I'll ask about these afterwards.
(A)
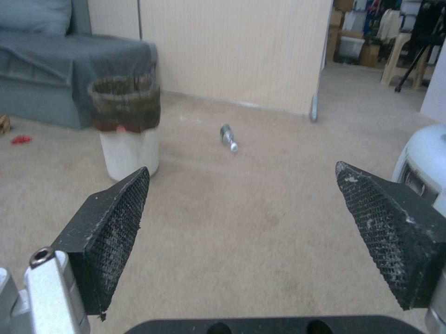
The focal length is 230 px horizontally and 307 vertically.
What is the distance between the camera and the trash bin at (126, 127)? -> 70 cm
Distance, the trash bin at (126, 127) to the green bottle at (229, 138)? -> 47 cm
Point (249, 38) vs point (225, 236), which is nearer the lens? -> Point (225, 236)
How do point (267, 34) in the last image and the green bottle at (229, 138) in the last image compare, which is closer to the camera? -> The green bottle at (229, 138) in the last image
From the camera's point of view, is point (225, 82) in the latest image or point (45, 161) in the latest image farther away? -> Point (225, 82) in the latest image
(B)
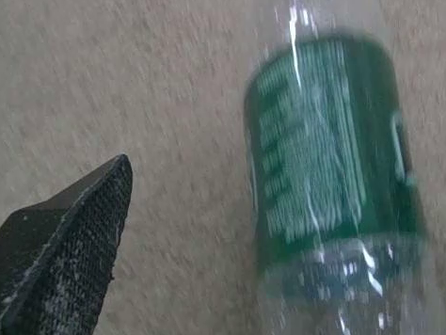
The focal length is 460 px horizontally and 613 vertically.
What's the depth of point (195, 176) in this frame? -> 21 cm
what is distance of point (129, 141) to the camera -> 22 cm
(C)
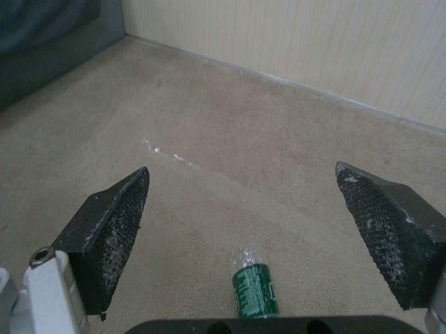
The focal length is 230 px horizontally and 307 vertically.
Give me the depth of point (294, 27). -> 59 cm
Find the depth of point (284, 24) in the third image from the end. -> 134 cm
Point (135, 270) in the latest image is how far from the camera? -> 31 cm
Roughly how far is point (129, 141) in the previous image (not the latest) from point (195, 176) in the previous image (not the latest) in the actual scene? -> 3 cm
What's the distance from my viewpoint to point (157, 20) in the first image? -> 153 cm
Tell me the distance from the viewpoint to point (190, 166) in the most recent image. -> 43 cm
